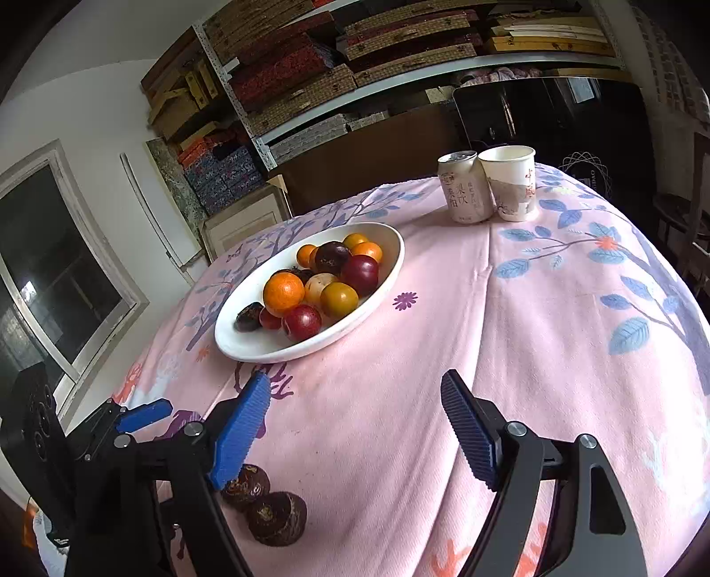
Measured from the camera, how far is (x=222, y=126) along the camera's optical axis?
4.366 feet

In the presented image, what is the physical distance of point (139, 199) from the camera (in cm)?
108.5

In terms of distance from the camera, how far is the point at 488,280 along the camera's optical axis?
0.237 m

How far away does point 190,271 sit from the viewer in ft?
4.647

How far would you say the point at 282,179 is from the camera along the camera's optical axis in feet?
3.908

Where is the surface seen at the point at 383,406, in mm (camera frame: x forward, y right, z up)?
(189, 19, -75)

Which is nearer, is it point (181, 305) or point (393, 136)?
point (181, 305)

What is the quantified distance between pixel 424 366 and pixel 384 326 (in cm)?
6.6

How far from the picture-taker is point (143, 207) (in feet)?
3.666

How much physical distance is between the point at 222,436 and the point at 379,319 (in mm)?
206

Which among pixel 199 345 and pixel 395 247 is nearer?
pixel 395 247

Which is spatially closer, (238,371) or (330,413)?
(330,413)

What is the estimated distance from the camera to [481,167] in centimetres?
28.4

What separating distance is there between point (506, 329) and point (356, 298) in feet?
0.459

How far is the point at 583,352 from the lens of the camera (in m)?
0.137

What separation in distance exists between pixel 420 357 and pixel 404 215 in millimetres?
291

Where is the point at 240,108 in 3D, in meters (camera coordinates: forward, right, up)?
(0.994, -0.567, 0.947)

